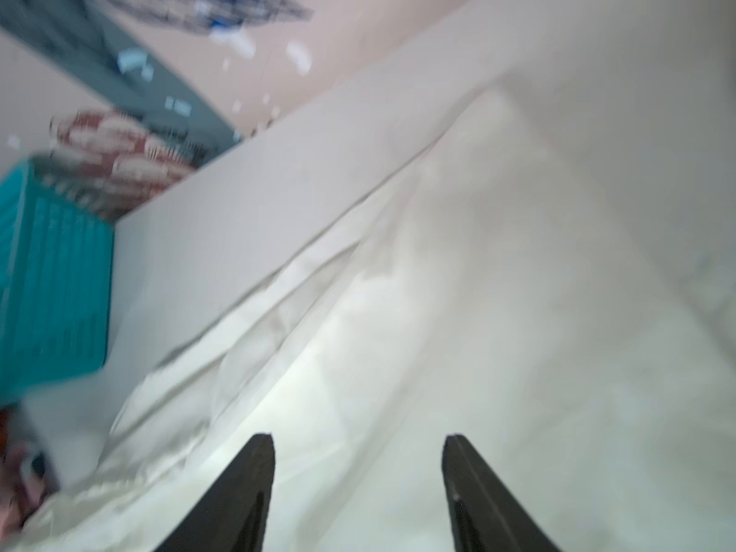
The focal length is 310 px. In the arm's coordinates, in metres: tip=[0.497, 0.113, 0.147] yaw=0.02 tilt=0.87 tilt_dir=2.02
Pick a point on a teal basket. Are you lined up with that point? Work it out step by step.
Teal basket: at (13, 286)
Where the gripper would land if lowered straight down: (442, 412)
Offset right in the picture ≈ -0.387 m
Offset up in the picture ≈ 0.095 m
Picture right, in the arm's axes = (cos(yaw), sin(yaw)) = (cos(0.02), sin(0.02)) = (1.000, 0.020)
Picture up, in the arm's axes = (-sin(yaw), cos(yaw)) = (-0.020, 1.000)
Move = offset right × picture right + offset up × picture up = -0.387 × (1.000, 0.020) + 0.095 × (-0.020, 1.000) = (-0.389, 0.087) m
New position = tip + move = (0.497, 0.113) + (-0.389, 0.087) = (0.108, 0.200) m
Length of the move = √((-0.389)² + 0.087²) = 0.399 m
Lined up (within 0.02 m)? 0.399 ≥ 0.02, so no
